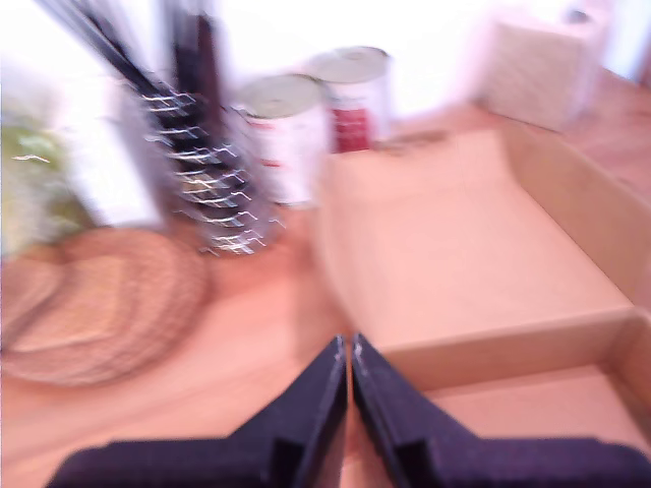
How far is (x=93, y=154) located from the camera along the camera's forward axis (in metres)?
0.45

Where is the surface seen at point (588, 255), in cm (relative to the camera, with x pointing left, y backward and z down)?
(-20.2, -36.5, 0.5)

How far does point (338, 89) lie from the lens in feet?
1.73

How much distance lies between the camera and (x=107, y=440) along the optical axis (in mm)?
368

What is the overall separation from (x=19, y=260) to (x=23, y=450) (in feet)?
0.62

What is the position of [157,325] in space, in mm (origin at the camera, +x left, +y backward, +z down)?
(156, -411, 68)

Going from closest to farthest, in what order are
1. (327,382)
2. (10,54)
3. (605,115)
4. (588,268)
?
(327,382), (588,268), (10,54), (605,115)

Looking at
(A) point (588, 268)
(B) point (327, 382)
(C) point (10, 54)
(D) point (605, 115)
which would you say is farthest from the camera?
(D) point (605, 115)

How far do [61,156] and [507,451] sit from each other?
49.2 cm

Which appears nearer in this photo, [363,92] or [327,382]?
[327,382]

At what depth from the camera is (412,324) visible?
1.107 feet

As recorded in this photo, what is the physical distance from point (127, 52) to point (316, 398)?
1.443 feet

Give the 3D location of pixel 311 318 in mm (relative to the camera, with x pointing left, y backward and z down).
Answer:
(20, -438, 66)

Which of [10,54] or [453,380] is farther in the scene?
[10,54]

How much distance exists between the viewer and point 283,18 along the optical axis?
0.54m

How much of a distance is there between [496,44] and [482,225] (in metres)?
0.32

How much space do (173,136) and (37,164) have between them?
125mm

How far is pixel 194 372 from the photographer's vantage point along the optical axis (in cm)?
40.7

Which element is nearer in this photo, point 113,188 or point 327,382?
point 327,382

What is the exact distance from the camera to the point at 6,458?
365 millimetres

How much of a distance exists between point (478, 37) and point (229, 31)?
33.0 cm

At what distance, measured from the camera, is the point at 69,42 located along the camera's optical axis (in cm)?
48.4

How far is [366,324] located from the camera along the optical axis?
0.34 m
